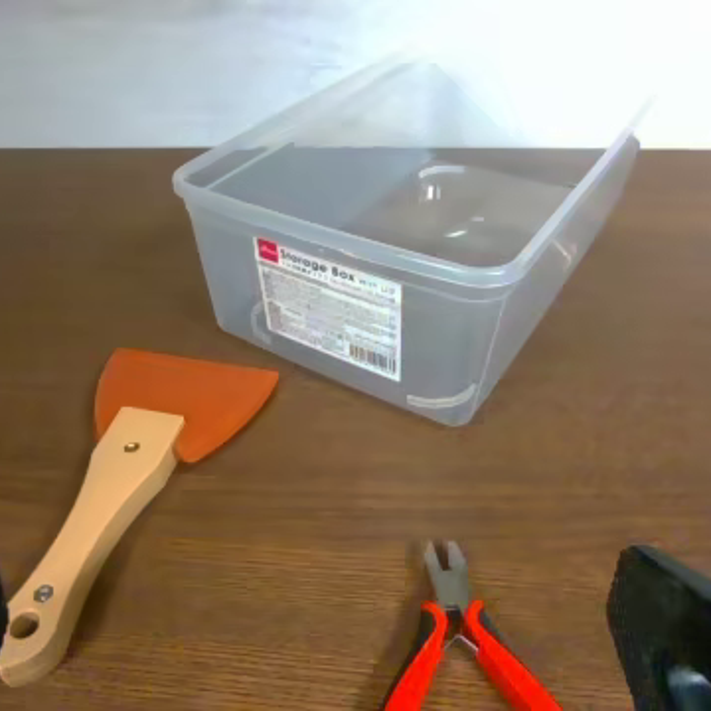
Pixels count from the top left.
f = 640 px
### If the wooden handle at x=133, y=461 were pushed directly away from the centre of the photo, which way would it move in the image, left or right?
left

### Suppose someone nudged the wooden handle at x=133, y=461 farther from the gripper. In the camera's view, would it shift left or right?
left

